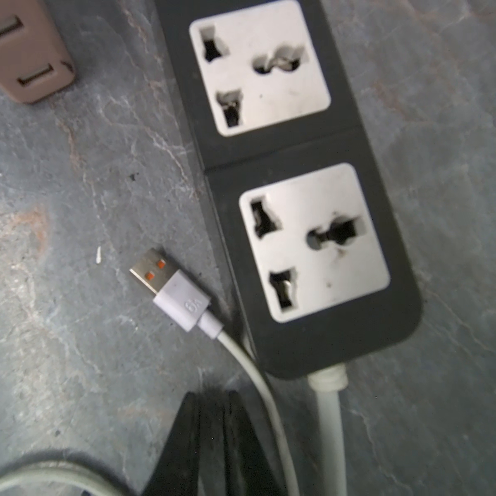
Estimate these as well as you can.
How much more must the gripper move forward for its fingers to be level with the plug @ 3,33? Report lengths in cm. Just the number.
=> 3.5
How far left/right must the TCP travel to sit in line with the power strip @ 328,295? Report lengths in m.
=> 0.030 to the right
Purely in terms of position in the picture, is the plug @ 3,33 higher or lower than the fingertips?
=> higher
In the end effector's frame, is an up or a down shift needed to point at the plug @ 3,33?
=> up
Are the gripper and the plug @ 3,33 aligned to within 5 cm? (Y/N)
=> N
